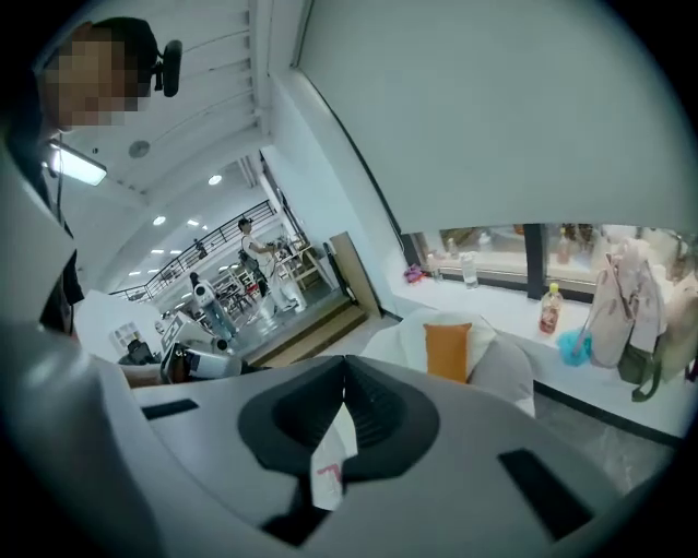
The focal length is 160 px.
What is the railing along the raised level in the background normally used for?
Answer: Keeping people from falling
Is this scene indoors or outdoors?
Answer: The scene is indoors, in a large room with ceiling lights.
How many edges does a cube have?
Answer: Twelve edges
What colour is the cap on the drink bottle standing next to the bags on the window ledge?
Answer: The bottle's cap is yellow.
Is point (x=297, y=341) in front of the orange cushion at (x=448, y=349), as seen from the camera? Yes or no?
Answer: no
